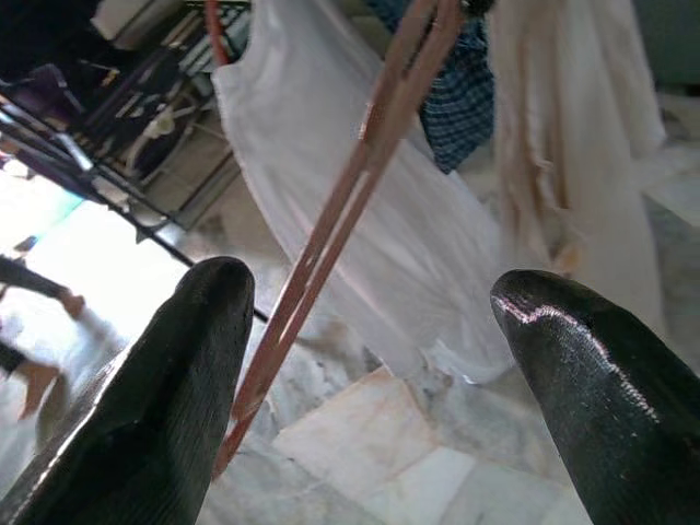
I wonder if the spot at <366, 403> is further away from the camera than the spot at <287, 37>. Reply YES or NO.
YES
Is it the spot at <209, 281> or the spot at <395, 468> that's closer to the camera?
the spot at <209, 281>
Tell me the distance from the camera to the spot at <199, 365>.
6.8 cm
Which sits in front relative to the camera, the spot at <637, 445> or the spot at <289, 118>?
the spot at <637, 445>
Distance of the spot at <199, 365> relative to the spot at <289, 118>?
34.9 cm
